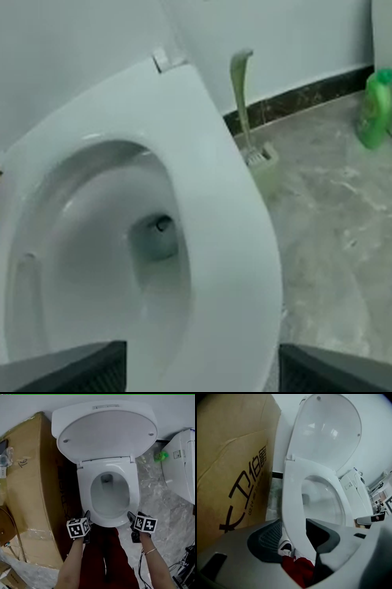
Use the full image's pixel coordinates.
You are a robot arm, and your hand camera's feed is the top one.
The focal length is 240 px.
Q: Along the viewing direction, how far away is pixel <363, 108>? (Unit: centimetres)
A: About 54.9 cm.
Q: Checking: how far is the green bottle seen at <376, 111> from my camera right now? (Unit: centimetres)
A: That's 49.3 cm.
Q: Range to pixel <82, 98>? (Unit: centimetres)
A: That's 29.7 cm.
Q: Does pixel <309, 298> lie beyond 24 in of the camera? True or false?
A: false
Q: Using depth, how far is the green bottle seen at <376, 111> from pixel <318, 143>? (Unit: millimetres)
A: Roughly 190 mm in a straight line.
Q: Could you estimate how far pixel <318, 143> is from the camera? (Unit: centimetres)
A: Looks like 65.7 cm.
